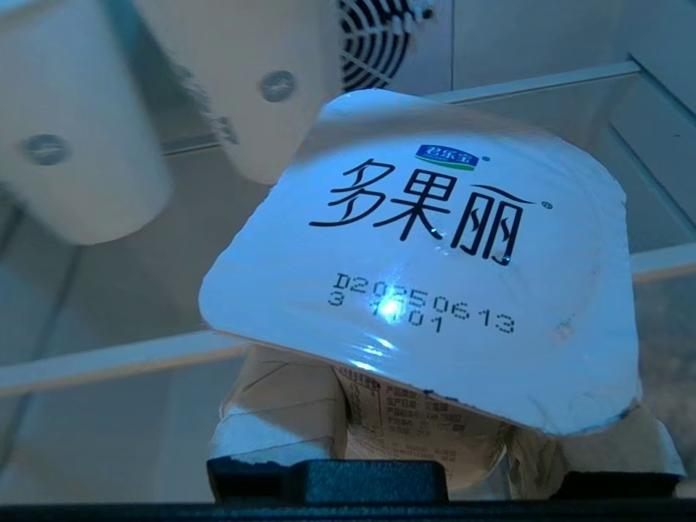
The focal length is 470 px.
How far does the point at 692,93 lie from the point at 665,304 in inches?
3.49

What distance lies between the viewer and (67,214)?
0.624 ft

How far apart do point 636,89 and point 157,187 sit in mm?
228

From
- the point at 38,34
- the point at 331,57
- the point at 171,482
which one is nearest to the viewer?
the point at 38,34

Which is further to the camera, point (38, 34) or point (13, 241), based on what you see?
point (13, 241)

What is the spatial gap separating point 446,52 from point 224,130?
4.80 inches

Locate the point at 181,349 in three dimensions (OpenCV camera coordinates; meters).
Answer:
(-0.055, 0.029, 0.159)

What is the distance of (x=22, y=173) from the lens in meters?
0.173

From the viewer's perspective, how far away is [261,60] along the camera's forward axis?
163 millimetres

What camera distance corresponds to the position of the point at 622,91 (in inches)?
9.07

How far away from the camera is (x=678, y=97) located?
0.195 meters

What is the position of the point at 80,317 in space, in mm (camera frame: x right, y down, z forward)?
(-134, 29, 244)

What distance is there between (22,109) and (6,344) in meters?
0.096

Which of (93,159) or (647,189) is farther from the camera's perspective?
(647,189)

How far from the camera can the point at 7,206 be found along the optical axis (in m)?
0.203

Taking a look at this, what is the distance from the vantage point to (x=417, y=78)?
9.62 inches

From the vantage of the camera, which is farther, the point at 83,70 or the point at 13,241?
the point at 13,241

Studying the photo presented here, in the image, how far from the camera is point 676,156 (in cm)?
20.3

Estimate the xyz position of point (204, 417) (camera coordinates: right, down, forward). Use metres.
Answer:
(-0.092, 0.100, 0.306)

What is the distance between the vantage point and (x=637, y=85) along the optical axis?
0.727 ft

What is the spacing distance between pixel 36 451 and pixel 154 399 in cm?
9.4

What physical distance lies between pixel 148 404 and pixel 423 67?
25.2cm

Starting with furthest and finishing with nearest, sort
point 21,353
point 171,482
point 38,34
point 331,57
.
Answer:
point 171,482 > point 21,353 > point 331,57 > point 38,34
